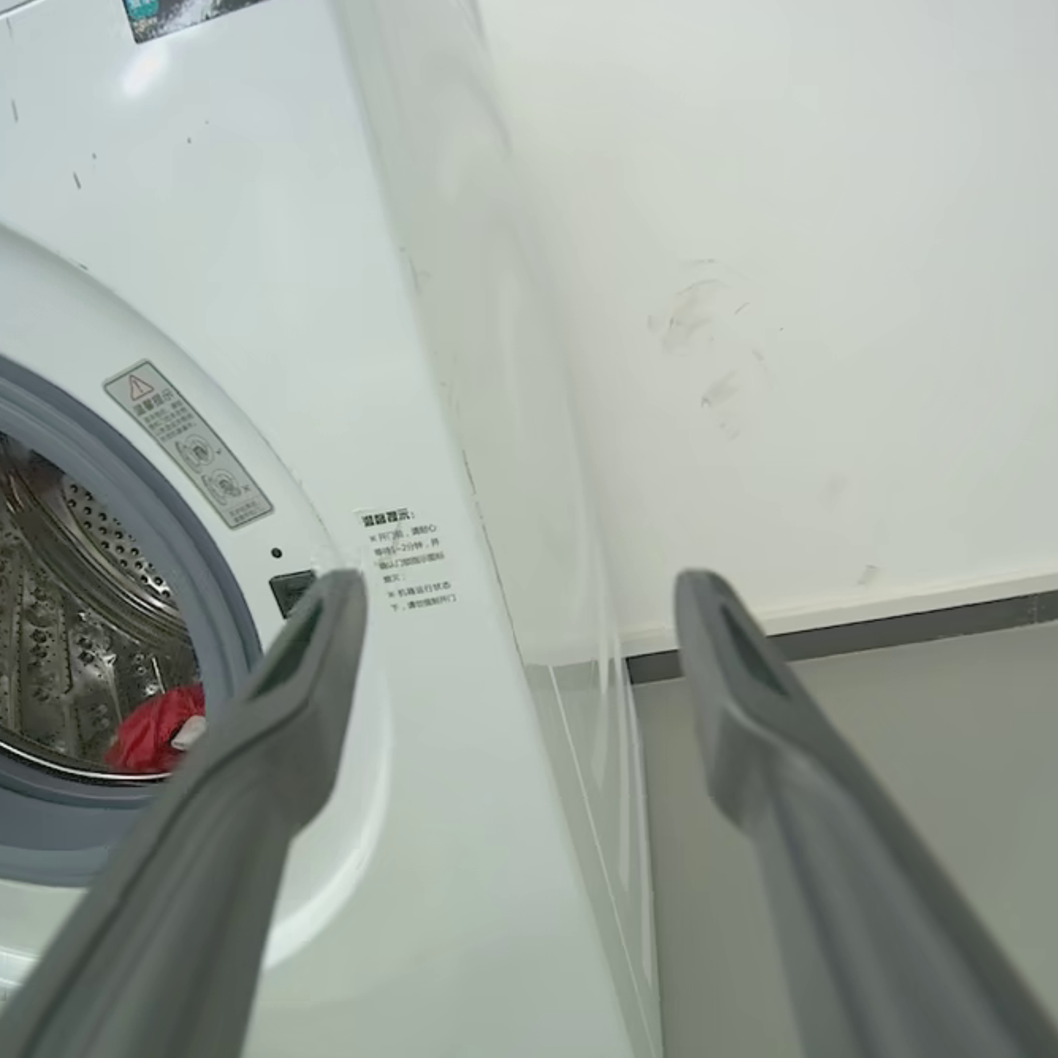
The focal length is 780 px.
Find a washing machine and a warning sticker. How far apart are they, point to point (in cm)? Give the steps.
Washing machine: at (30, 338), depth ≈ 32.8 cm
Warning sticker: at (143, 388), depth ≈ 33.3 cm
Difference in the image plane ≈ 5.1 cm
Depth difference = 33.3 - 32.8 = 0.5 cm
Straight-line distance = √(difference in the image plane² + depth difference²) = √(5.1² + 0.5²) = 5.1 cm
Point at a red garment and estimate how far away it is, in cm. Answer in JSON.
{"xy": [143, 753], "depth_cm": 60.1}
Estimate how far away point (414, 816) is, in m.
0.394
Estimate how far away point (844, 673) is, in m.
0.985
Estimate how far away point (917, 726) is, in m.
0.871
